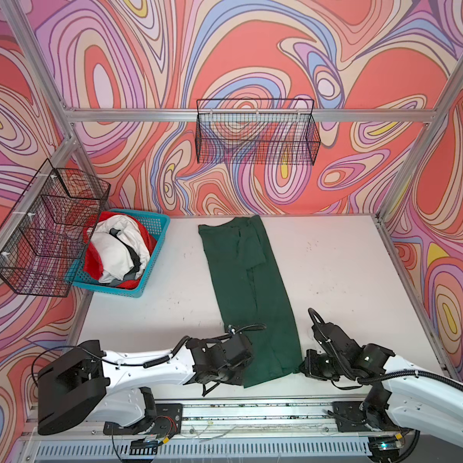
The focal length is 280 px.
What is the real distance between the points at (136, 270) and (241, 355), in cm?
50.1
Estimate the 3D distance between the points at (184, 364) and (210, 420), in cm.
32.0
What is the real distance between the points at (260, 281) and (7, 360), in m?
0.74
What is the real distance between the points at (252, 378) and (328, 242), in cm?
61.8
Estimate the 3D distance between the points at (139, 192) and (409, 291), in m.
1.13
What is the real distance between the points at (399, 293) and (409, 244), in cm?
21.3
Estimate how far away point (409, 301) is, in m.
0.98
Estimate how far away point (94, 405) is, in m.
0.43
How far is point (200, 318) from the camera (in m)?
0.93
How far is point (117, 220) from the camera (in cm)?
98.5
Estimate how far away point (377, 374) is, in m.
0.57
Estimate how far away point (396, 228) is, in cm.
119.8
